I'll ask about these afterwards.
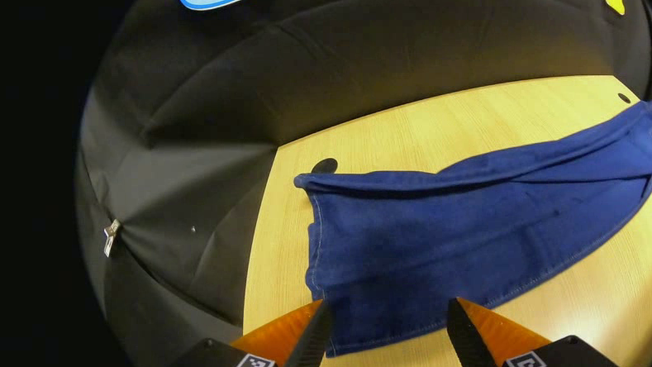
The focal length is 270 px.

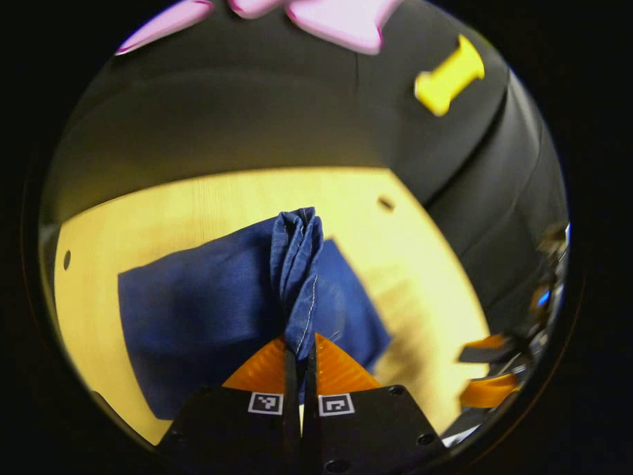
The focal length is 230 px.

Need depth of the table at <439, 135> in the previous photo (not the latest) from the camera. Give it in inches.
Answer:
Around 16.4 in.
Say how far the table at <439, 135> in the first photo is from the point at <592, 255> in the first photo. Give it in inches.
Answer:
Best guess: 12.8 in.
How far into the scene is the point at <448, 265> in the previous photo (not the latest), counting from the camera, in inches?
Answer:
I'd estimate 9.8 in.
